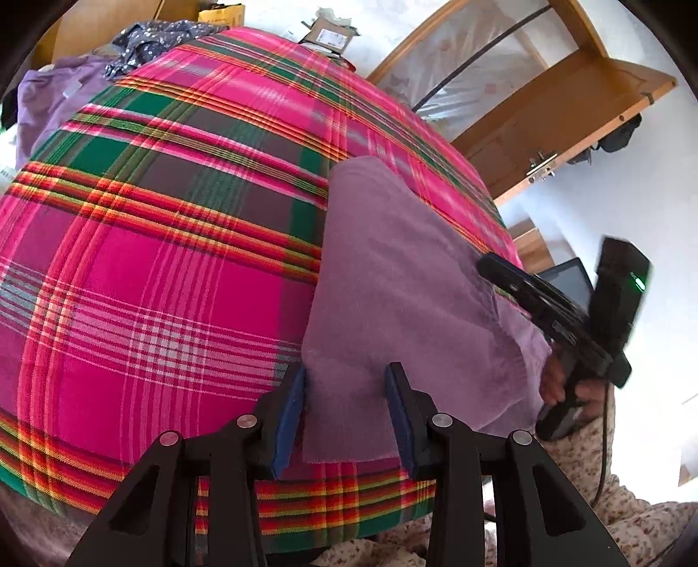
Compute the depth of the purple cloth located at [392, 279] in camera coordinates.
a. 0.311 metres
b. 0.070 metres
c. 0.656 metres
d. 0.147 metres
d. 0.147 metres
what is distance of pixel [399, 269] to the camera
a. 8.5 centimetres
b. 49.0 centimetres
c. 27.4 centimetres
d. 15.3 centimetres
d. 15.3 centimetres
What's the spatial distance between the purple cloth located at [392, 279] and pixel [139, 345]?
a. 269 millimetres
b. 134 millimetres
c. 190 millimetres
b. 134 millimetres
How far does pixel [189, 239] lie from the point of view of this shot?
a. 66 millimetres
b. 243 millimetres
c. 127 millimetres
c. 127 millimetres
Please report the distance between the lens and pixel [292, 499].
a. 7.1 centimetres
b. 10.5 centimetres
b. 10.5 centimetres
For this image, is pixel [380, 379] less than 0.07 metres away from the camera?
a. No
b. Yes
a. No
